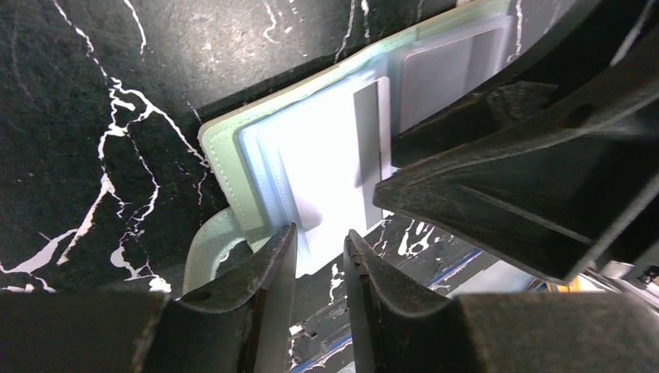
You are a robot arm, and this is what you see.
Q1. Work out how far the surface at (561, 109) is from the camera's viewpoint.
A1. about 102 mm

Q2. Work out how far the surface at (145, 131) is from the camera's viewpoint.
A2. about 105 mm

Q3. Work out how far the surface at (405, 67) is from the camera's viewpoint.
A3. about 146 mm

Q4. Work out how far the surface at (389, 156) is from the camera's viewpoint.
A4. about 170 mm

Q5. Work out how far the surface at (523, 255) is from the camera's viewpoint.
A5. about 131 mm

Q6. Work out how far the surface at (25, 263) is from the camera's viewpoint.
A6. about 105 mm

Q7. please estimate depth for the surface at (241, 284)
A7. about 79 mm

